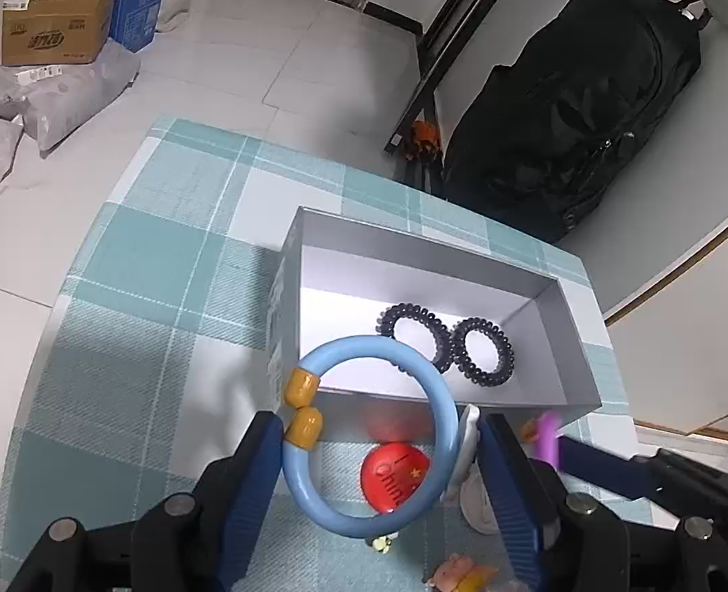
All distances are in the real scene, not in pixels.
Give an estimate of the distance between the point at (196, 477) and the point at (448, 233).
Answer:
272 mm
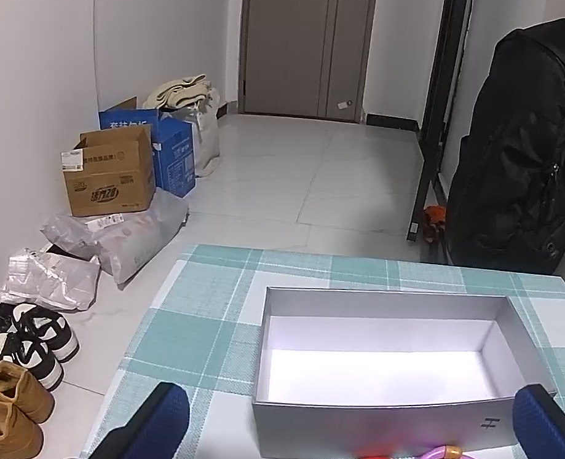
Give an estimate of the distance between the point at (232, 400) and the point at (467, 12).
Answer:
1517 mm
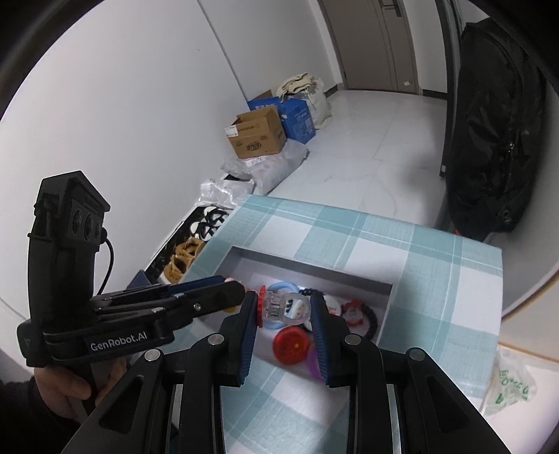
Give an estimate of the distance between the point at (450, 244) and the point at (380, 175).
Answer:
830 mm
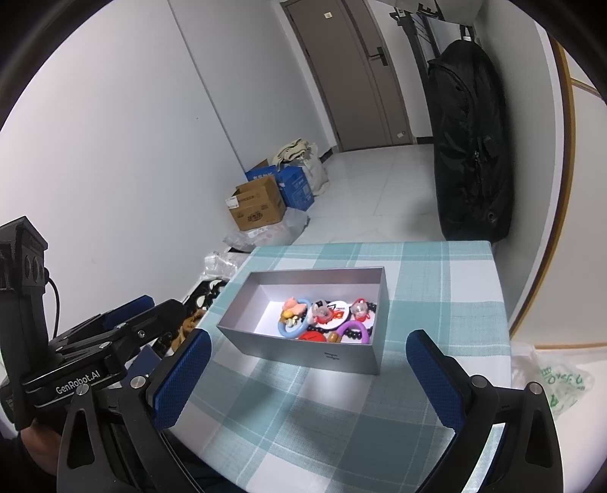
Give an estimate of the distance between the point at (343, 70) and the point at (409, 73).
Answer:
665 mm
